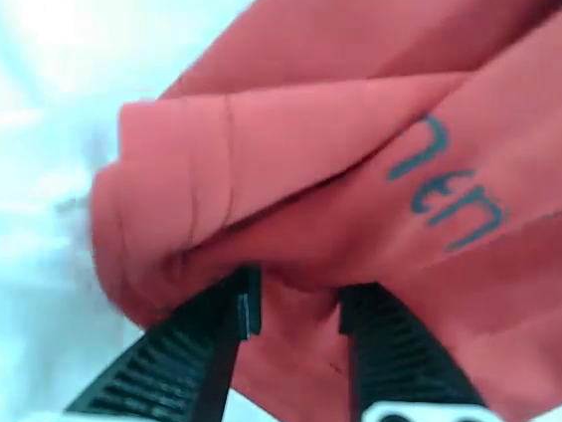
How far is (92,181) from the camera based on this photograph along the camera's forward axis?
115 millimetres

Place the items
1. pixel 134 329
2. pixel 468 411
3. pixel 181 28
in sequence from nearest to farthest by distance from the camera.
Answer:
pixel 468 411
pixel 181 28
pixel 134 329

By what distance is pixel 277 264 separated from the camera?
0.416ft

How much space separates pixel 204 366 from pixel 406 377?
4.0 cm

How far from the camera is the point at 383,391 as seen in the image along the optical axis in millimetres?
83

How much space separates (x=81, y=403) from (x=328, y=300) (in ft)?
0.231

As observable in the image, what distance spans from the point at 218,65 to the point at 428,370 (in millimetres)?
81

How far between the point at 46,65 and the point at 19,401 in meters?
0.087

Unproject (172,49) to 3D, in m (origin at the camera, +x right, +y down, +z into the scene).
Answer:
(-0.025, -0.037, 0.105)

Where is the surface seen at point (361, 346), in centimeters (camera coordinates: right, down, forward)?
(1.7, 2.9, 9.7)

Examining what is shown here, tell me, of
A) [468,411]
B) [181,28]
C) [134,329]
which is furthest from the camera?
[134,329]

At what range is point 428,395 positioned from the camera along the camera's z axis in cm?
8.2

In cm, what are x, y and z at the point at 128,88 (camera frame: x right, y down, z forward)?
(-3.6, -2.9, 10.8)

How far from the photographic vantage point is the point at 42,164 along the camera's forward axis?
11.1 centimetres

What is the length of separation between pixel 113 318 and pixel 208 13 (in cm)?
8.8

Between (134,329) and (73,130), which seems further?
(134,329)

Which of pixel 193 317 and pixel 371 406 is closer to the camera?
pixel 371 406

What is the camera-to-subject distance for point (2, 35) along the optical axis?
3.98 inches

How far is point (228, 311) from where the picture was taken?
11.0cm

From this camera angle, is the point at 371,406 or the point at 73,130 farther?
the point at 73,130

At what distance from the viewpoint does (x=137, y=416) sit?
0.259 ft

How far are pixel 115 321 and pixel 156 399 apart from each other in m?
0.056

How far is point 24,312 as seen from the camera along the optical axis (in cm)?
11.3
